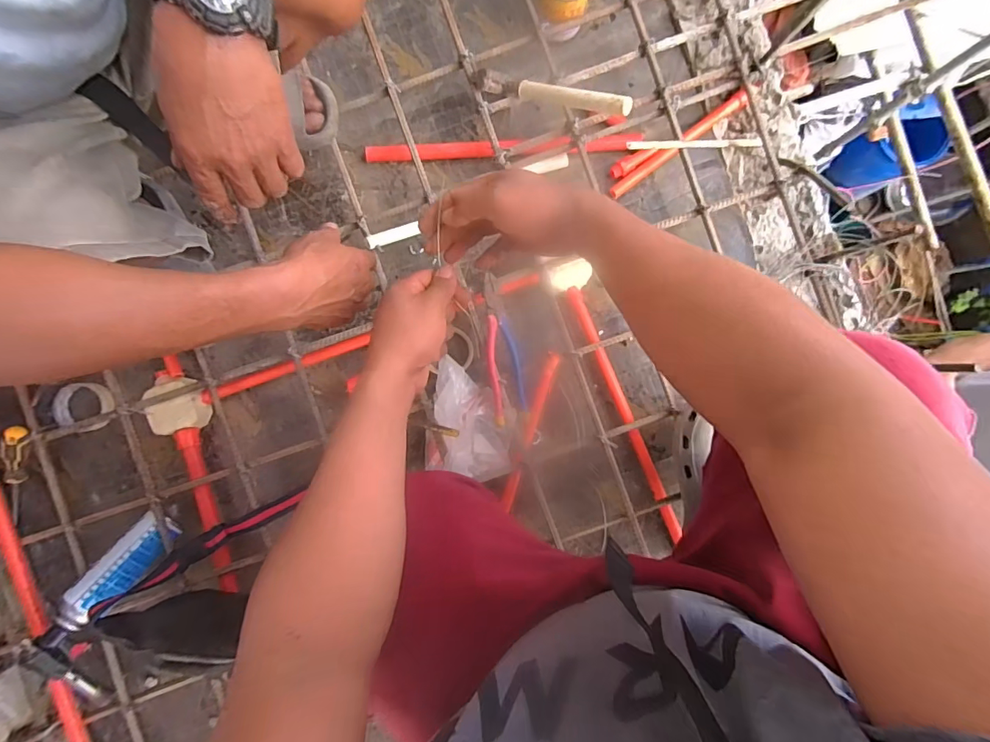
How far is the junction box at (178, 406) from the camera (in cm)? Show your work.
Endpoints: (142, 410), (213, 410)
Physical size ≈ 12.3 cm
Apparent size = 213 - 142 = 71 px
Focal length ≈ 470 px
Distance = focal length × physical size / apparent size = 470 × 12.3 / 71 = 81.4 cm
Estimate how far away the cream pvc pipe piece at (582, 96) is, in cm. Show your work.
Endpoints: (517, 90), (632, 108)
Physical size ≈ 18.3 cm
Apparent size = √((632 - 517)² + (108 - 90)²) = 116 px
Distance = focal length × physical size / apparent size = 470 × 18.3 / 116 = 74.1 cm
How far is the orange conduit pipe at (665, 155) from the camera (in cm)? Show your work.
Endpoints: (610, 189), (745, 91)
Physical size ≈ 30.0 cm
Apparent size = √((745 - 610)² + (189 - 91)²) = 167 px
Distance = focal length × physical size / apparent size = 470 × 30.0 / 167 = 84.4 cm
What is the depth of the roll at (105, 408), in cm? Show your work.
Endpoints: (51, 407), (115, 407)
Physical size ≈ 11.3 cm
Apparent size = 115 - 51 = 64 px
Distance = focal length × physical size / apparent size = 470 × 11.3 / 64 = 83.0 cm
